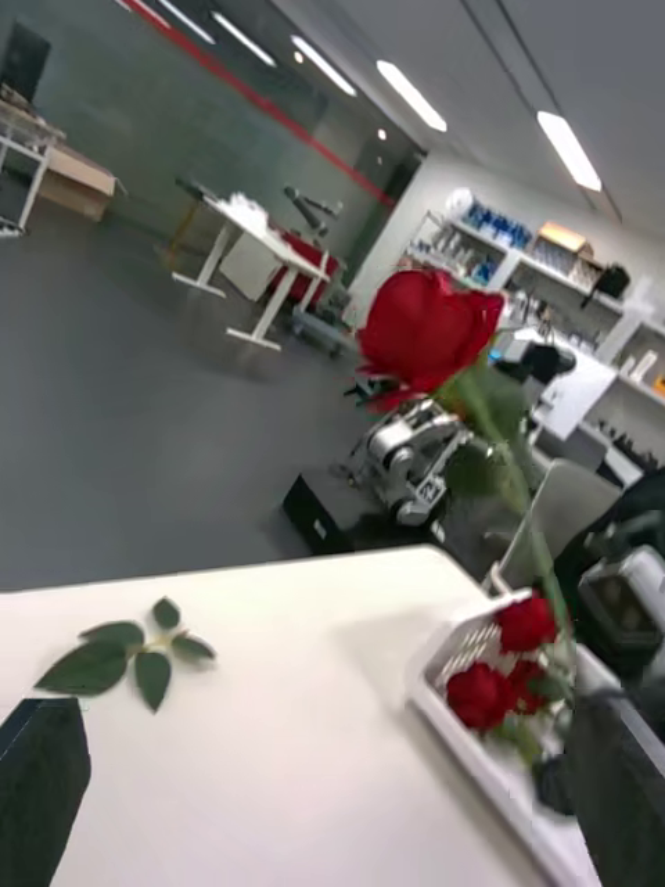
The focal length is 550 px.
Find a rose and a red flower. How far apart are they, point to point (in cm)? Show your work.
Rose: pixel (525, 675), depth ≈ 70.8 cm
Red flower: pixel (481, 697), depth ≈ 62.2 cm
Offset across the image ≈ 8.3 cm
Depth offset = 70.8 - 62.2 = 8.6 cm
Distance = √(offset across the image² + depth offset²) = √(8.3² + 8.6²) = 12.0 cm
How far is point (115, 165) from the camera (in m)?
4.894
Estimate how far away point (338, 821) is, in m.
0.465
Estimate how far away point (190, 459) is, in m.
2.465
